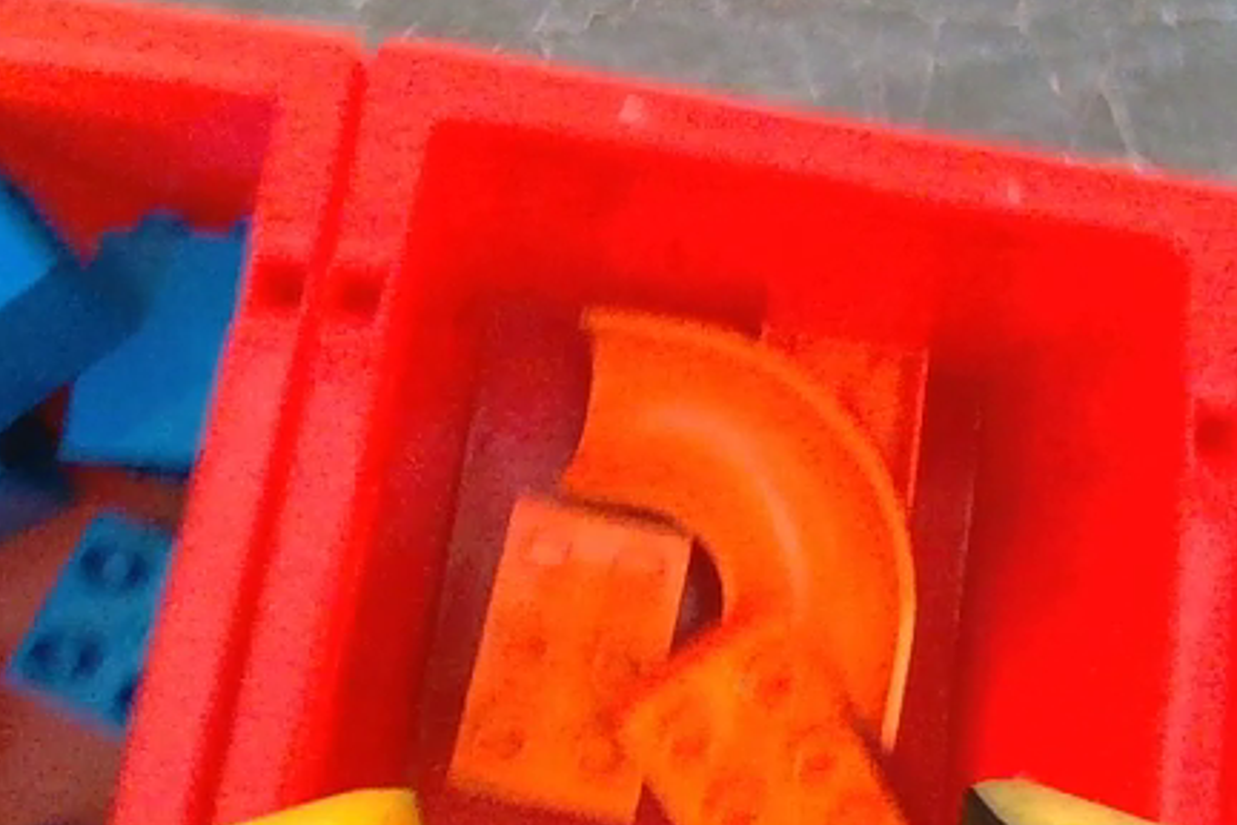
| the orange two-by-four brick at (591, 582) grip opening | 2.7 centimeters |
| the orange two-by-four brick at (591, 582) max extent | 4.8 centimeters |
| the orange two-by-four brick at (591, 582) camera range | 18.9 centimeters |
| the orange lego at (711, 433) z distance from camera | 19.2 centimeters |
